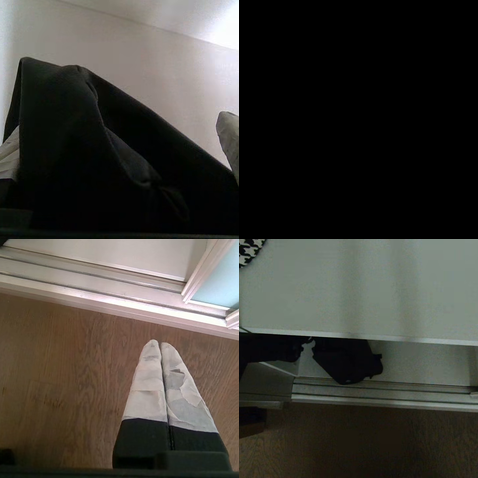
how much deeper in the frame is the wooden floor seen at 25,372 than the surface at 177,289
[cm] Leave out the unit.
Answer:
7.6
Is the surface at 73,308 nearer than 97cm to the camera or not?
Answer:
Yes
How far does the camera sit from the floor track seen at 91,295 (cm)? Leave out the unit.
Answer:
51.1
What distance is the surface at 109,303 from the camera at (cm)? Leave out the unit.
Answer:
51.2
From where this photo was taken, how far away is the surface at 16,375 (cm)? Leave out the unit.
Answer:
57.4
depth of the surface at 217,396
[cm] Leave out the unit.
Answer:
54.7
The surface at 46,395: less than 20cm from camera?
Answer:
No
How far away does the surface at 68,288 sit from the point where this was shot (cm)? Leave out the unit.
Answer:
51.4
